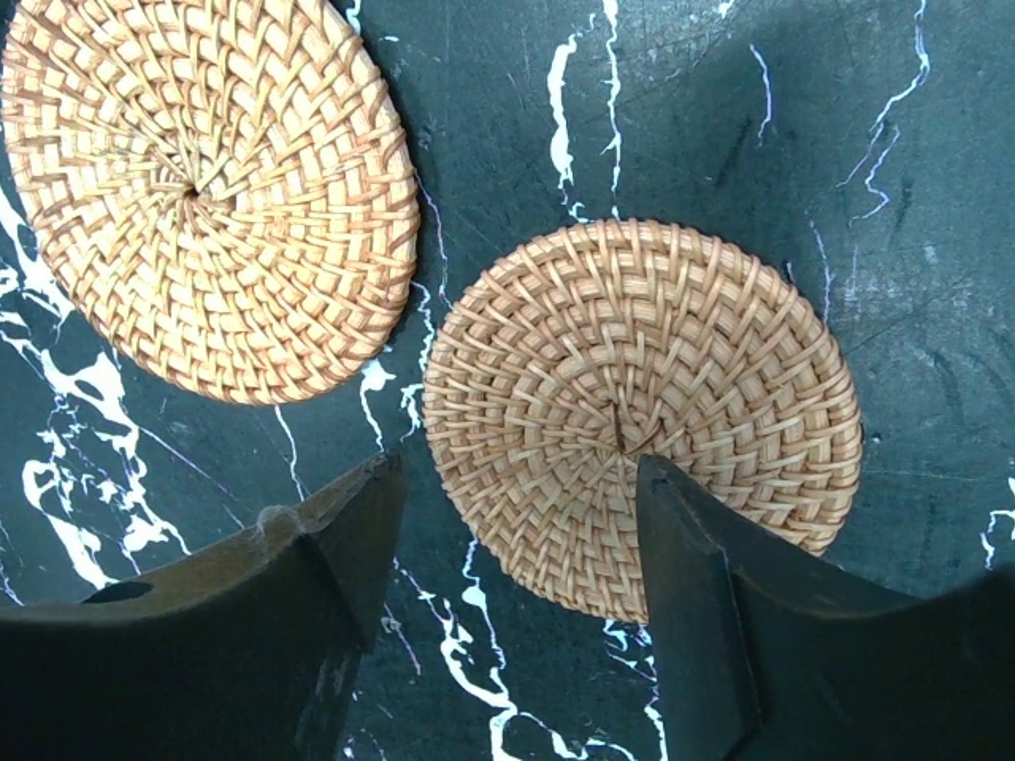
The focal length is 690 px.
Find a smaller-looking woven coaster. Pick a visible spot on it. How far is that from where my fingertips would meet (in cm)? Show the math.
Where the fingertips would meet: pixel (513, 469), depth ≈ 14.9 cm
Smaller-looking woven coaster: pixel (630, 344), depth ≈ 13.4 cm
Forward = object depth - fingertip depth = 13.4 - 14.9 = -1.5 cm
Right of the fingertips ≈ 2.3 cm
Down from the fingertips ≈ -2.6 cm
Distance = sqrt(forward^2 + right^2 + down^2) = sqrt((-1.5)^2 + 2.3^2 + (-2.6)^2) = 3.8 cm
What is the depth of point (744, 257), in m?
0.129
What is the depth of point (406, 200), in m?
0.144
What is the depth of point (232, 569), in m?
0.082
